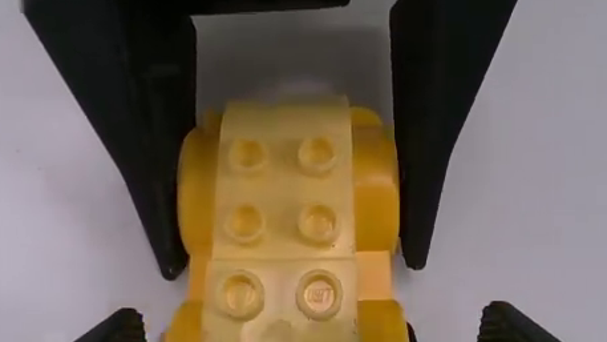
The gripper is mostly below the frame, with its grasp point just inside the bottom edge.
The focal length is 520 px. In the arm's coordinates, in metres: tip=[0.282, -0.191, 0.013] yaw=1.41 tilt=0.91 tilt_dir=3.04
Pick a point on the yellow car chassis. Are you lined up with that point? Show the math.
Yellow car chassis: at (375, 281)
Going straight down, the gripper lands at: (315, 337)
Gap right in the image: about 0.013 m
Gap up in the image: about 0.014 m
Image right, in the arm's axes = (cos(yaw), sin(yaw)) = (cos(1.41), sin(1.41)) = (0.160, 0.987)
Image up, in the arm's axes = (-sin(yaw), cos(yaw)) = (-0.987, 0.160)
Move = gap right * image right + gap up * image up = 0.013 * (0.160, 0.987) + 0.014 * (-0.987, 0.160) = (-0.012, 0.015) m
Target = tip + move = (0.282, -0.191) + (-0.012, 0.015) = (0.270, -0.176) m
Distance to move = sqrt((-0.012)^2 + 0.015^2) = 0.019 m
Lined up (within 0.02 m)? 0.019 < 0.02, so yes
